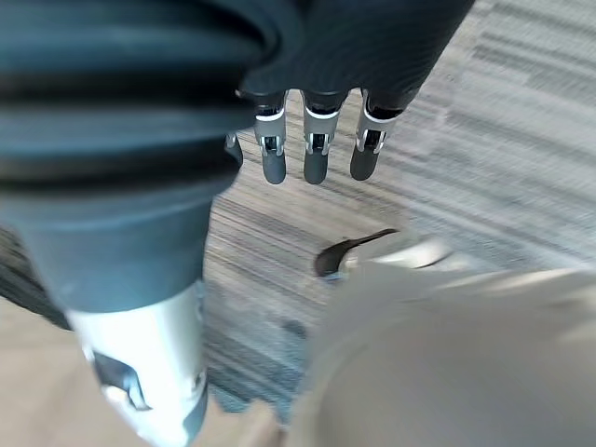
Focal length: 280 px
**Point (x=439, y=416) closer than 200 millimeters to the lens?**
yes

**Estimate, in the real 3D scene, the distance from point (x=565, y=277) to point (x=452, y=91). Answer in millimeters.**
472 millimeters

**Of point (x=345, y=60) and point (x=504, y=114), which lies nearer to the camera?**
point (x=345, y=60)

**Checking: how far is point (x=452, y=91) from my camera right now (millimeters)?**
533 millimeters

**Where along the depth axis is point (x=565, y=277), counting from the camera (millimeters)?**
189 millimeters

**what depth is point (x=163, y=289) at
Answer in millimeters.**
68 millimeters

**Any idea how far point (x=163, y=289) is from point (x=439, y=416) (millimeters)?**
132 millimeters

